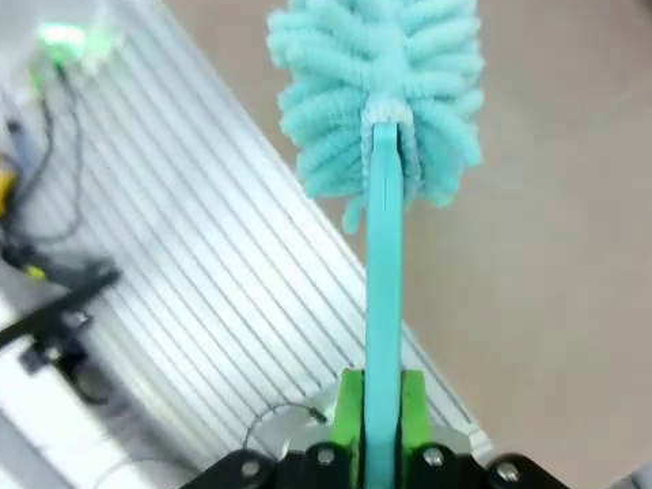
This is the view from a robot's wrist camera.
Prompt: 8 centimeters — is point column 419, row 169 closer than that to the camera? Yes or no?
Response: no

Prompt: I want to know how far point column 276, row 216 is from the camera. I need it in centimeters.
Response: 64.9

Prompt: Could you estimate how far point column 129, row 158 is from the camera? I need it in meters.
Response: 0.665

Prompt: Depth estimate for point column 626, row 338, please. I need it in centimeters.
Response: 46.5

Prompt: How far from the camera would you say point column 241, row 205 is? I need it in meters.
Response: 0.654

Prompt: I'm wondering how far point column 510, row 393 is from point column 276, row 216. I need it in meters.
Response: 0.368

